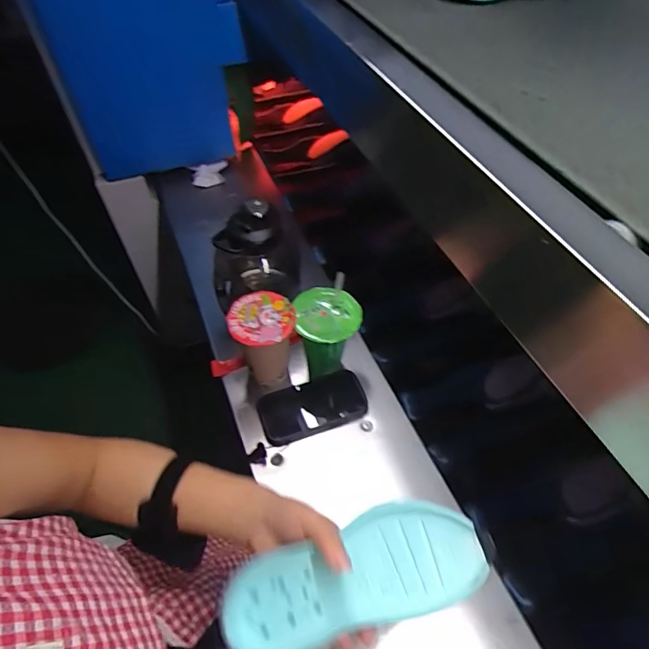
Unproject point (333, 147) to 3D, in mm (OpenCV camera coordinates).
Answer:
(24, -479, 1208)

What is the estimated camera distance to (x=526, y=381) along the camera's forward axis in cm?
69.3

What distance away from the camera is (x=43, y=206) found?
4.205 ft

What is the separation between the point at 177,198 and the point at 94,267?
0.546 m

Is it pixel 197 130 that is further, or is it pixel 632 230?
pixel 197 130

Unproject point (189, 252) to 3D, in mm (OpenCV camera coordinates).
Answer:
(-271, -144, 895)

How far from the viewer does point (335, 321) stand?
0.603m

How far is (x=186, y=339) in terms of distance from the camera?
5.044 feet

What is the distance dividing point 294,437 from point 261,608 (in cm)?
31.1

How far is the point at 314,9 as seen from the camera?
2.013 ft

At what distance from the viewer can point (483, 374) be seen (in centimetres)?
75.4

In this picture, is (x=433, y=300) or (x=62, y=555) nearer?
(x=62, y=555)

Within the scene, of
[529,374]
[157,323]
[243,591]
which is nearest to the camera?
[243,591]

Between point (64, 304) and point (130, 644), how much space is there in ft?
4.944

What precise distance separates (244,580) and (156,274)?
1.130 metres

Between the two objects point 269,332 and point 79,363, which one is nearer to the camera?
point 269,332

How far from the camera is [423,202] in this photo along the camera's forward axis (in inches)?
36.45

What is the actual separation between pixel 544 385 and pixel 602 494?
0.536 ft

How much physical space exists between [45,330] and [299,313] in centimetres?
139.4

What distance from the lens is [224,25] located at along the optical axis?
2.803 feet

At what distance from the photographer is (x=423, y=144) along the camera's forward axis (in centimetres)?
83.9

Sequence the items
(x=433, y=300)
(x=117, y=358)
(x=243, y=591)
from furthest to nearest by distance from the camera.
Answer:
(x=117, y=358) → (x=433, y=300) → (x=243, y=591)

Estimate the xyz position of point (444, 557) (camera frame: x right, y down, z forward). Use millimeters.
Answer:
(97, 187, 359)
